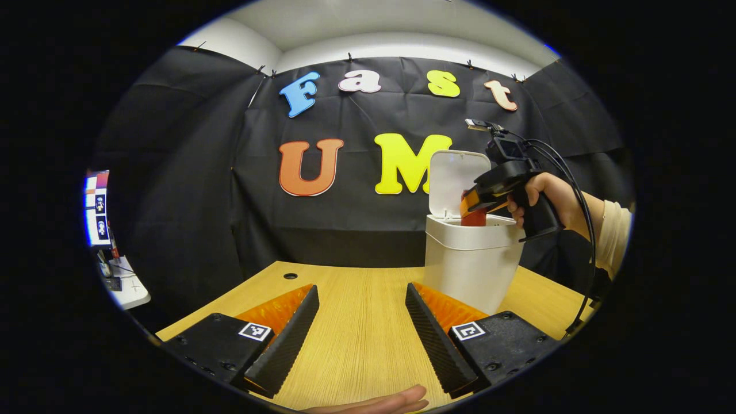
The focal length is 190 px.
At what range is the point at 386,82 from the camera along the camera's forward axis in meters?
0.71

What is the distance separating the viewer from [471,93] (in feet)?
2.24

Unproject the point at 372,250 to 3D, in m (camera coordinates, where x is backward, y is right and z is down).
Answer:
(-0.689, 0.022, 0.176)

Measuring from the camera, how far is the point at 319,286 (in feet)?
1.71

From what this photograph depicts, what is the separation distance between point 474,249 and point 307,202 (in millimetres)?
607

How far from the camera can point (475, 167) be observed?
1.340 ft

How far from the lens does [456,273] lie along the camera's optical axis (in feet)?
0.89

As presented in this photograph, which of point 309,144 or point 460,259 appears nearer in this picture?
point 460,259

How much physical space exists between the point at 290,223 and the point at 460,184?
61.9 cm

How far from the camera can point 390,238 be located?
68.5 cm

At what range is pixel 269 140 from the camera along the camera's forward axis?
67.7cm

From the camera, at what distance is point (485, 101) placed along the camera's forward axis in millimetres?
677

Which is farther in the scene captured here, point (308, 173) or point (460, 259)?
point (308, 173)

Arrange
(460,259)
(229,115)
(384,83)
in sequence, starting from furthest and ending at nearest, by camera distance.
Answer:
(384,83)
(229,115)
(460,259)

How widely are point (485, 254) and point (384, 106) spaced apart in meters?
0.77

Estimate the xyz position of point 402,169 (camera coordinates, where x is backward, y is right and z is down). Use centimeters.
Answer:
(-69.5, 13.8, -18.1)

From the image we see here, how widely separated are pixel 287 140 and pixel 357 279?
0.70 meters

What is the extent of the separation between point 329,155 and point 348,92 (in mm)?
395

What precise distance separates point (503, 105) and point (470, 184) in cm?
78.7

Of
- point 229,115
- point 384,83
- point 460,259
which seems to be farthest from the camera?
point 384,83

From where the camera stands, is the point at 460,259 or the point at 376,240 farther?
the point at 376,240

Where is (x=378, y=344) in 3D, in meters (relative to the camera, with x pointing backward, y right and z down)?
(-0.272, 0.022, 0.302)

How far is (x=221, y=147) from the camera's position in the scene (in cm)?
53.7
